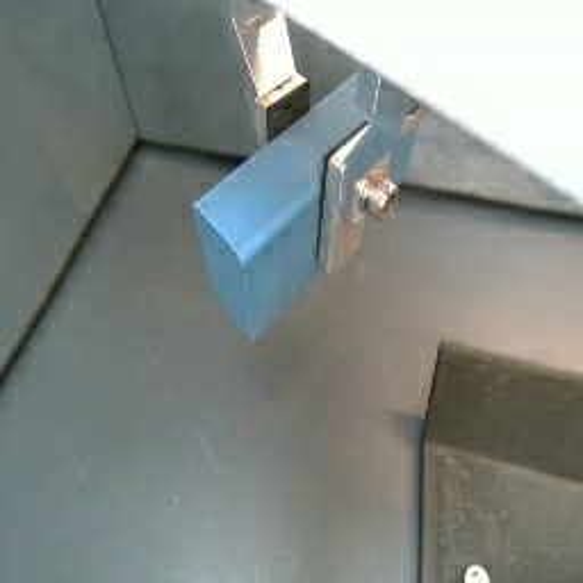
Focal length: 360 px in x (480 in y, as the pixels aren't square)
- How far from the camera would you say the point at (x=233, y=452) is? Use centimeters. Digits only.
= 19.6
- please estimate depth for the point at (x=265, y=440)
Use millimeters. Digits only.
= 198
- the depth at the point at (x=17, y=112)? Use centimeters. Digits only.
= 24.4
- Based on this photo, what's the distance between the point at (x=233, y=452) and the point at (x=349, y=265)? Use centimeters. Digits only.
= 12.3
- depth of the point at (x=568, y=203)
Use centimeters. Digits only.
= 25.5
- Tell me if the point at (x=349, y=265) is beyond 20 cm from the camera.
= yes
